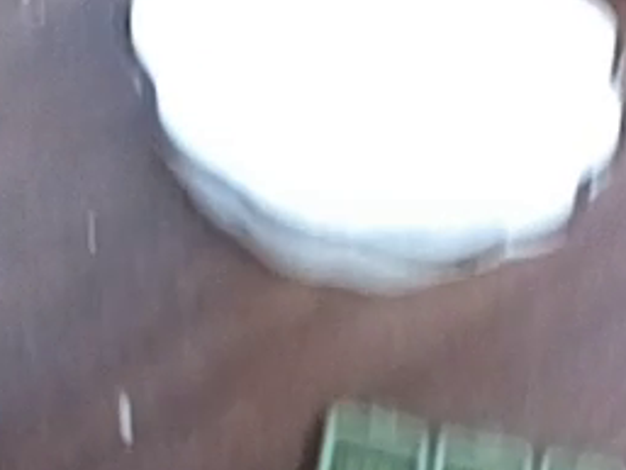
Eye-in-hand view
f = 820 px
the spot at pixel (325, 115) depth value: 0.20 meters.
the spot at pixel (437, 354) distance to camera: 0.22 meters.
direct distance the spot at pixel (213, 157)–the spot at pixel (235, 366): 0.06 meters.
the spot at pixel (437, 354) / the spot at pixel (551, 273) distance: 0.05 meters.
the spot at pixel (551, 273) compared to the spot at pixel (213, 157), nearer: The spot at pixel (213, 157).
